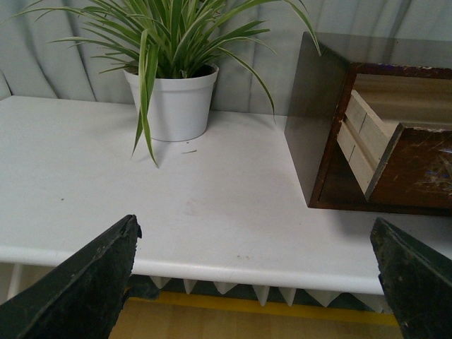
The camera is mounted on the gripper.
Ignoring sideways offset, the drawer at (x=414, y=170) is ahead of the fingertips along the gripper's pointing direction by 119 mm.
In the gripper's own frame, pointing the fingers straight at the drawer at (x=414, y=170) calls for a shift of 143 mm right and 45 mm down.
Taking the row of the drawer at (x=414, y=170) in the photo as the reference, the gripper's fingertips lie below it.
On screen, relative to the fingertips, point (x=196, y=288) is lower.
